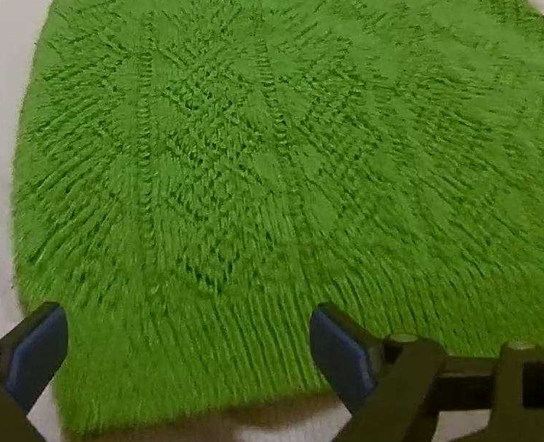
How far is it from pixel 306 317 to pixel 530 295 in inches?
4.27

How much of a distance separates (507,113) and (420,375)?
0.798 feet

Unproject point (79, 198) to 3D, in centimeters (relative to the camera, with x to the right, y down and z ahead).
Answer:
(-8.8, -1.0, 23.2)

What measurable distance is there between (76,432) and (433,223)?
7.03 inches

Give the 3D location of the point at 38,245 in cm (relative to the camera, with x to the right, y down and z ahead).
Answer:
(-10.0, 1.2, 21.5)

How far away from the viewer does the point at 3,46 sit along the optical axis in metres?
0.323

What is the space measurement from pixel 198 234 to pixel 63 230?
0.195 ft

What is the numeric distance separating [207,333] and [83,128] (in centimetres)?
12.6

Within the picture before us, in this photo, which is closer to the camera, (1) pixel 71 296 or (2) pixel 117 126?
(1) pixel 71 296

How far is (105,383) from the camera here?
18.5cm

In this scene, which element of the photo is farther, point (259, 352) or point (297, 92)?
point (297, 92)

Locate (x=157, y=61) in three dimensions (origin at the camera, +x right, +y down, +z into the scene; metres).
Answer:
(-0.065, -0.092, 0.292)

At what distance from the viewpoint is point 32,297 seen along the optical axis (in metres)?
0.202

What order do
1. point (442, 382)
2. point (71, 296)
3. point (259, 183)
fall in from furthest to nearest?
1. point (259, 183)
2. point (71, 296)
3. point (442, 382)

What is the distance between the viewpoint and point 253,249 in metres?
0.227

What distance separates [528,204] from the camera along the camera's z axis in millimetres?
254

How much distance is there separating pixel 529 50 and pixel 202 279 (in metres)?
0.295

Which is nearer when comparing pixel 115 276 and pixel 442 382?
pixel 442 382

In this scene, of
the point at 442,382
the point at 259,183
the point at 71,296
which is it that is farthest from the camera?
the point at 259,183

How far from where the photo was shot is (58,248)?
0.708 feet

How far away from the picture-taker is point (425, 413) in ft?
0.267

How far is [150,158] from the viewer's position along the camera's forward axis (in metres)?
0.249

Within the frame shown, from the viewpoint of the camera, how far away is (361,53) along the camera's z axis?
0.308 m
